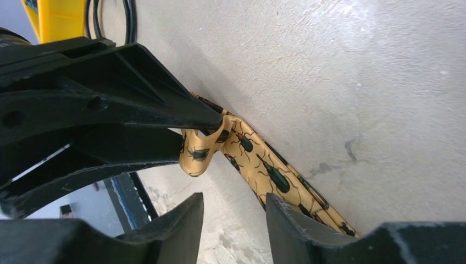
Along the approach direction, how far must the gripper still advance to reach the yellow bin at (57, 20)? Give it in metres. about 0.330 m
Exercise: find the lateral displacement from the fingertips to the yellow bin. Give it in metres. 0.287 m to the left
